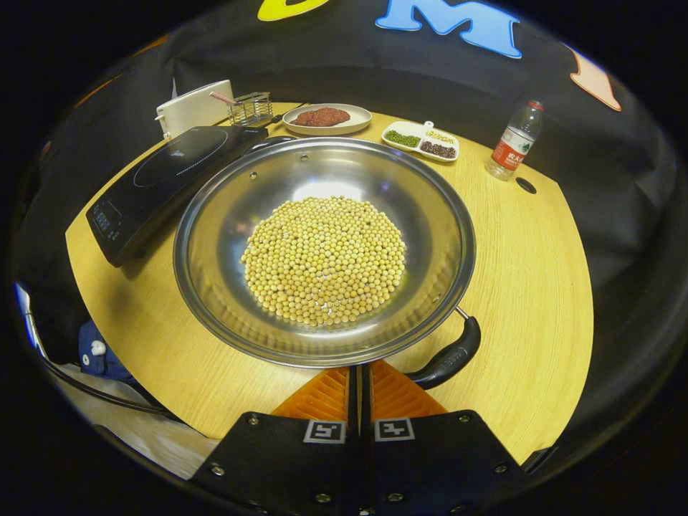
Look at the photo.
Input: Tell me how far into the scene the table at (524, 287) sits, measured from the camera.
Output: 0.236 m
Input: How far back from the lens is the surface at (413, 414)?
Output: 0.073 m
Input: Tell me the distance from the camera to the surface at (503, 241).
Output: 0.278 m
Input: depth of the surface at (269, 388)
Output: 0.167 m
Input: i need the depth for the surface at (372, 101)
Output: 0.492 m
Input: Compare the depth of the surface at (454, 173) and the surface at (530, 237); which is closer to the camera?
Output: the surface at (530, 237)
